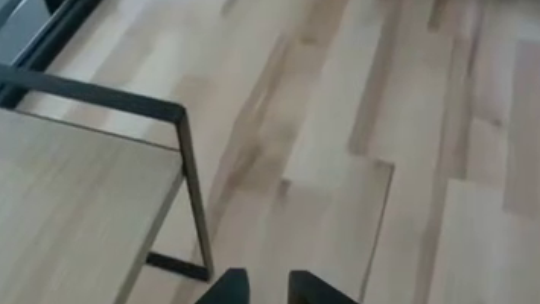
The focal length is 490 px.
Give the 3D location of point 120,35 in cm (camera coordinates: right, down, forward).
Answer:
(-16.4, -12.7, 54.2)

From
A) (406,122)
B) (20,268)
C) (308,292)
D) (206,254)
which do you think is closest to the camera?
(308,292)

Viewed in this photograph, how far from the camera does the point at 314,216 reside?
39.7 centimetres

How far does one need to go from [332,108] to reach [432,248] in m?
0.160

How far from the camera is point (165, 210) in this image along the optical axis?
0.237m

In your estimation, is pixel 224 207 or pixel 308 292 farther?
pixel 224 207

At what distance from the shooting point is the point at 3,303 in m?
0.203

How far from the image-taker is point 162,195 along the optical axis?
0.772ft

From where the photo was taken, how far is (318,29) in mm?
547

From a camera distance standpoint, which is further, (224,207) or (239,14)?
(239,14)

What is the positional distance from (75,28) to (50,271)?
404 millimetres

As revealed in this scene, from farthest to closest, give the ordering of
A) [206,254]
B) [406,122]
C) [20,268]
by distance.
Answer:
[406,122] → [206,254] → [20,268]

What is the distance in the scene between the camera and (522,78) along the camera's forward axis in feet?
1.626

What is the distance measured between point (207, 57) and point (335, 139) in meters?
0.166

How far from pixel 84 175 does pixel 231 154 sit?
20.4 cm

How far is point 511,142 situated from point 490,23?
0.535ft

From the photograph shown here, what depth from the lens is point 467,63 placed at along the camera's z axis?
51.1cm

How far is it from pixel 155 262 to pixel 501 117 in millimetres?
329

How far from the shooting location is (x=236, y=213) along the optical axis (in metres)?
0.397

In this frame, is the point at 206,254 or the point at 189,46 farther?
the point at 189,46

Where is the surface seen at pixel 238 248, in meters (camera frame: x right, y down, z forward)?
(-0.025, 0.075, 0.378)

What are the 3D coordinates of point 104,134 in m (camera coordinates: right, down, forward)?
(-0.088, -0.009, 0.255)

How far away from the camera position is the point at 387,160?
43.3 centimetres
